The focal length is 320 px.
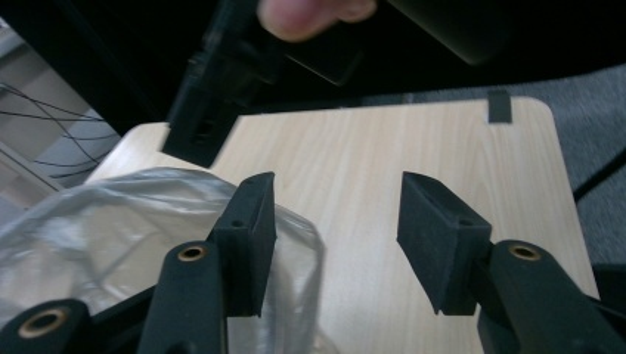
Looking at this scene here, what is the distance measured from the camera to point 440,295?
3.01 inches

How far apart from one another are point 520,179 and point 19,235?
34.1 cm

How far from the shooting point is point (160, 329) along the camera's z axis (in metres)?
0.05

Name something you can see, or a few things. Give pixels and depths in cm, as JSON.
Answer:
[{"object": "bag", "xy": [111, 236], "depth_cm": 15.9}]

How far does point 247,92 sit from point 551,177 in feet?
0.89

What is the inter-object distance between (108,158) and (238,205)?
53.1 cm

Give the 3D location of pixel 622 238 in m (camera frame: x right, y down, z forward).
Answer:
(0.794, 0.156, 0.817)

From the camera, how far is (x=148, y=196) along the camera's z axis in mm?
157

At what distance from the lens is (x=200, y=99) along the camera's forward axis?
0.403 feet

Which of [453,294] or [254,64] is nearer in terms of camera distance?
[453,294]

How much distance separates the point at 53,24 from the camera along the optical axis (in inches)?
45.13

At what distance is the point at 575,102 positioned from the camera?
1141mm

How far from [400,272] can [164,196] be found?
18.2 centimetres

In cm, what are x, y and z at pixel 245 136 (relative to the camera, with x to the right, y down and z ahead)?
(-9.0, -5.5, 43.2)

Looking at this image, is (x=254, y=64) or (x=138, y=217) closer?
(x=254, y=64)

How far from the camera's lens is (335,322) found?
0.24 m

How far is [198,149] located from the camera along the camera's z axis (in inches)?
5.20

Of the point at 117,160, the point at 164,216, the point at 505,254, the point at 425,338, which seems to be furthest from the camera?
the point at 117,160
